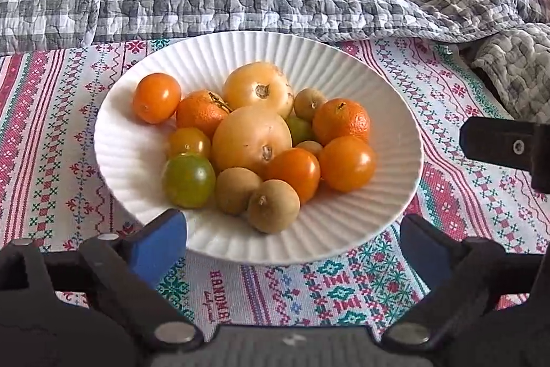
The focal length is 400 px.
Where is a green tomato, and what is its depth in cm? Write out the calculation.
Position in the image: (188, 178)
Opposite edges: (189, 154), (189, 208)
Span in the image = 208 − 154 = 54 px
True span ≈ 2.9 cm
Distance from the camera = focal length × true span ÷ span in the image = 400 × 2.9 ÷ 54 = 21.5 cm
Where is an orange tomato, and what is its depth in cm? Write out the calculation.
Position in the image: (155, 99)
Opposite edges: (148, 123), (164, 74)
Span in the image = √((164 − 148)² + (123 − 74)²) = 52 px
True span ≈ 3.4 cm
Distance from the camera = focal length × true span ÷ span in the image = 400 × 3.4 ÷ 52 = 26.2 cm
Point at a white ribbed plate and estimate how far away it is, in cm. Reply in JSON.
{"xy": [333, 224], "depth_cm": 21.2}
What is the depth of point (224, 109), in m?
0.263
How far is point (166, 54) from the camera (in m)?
0.299
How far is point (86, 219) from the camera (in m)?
0.219
